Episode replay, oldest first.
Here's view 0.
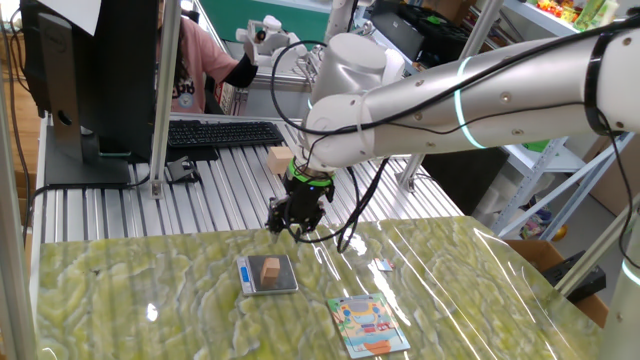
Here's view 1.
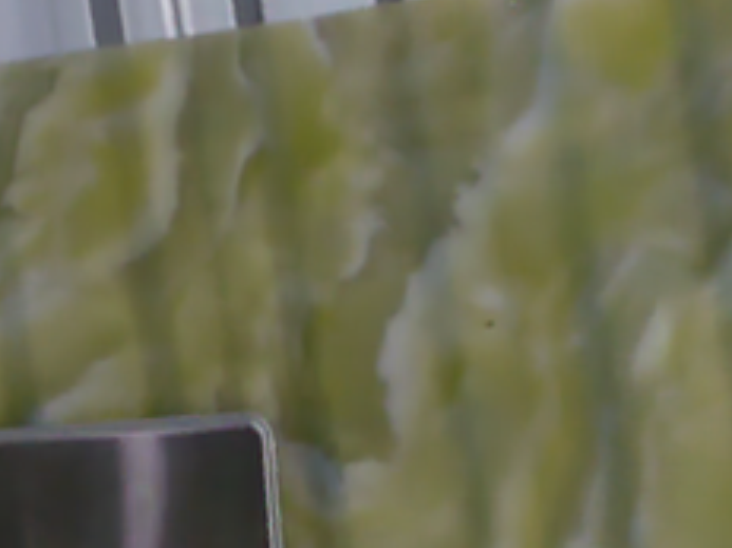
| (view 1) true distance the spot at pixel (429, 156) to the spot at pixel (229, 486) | 11 cm |
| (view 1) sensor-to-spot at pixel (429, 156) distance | 40 cm |
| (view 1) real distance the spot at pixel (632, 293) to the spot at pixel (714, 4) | 8 cm |
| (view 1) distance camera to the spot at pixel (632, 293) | 41 cm |
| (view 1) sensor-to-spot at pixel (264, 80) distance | 40 cm |
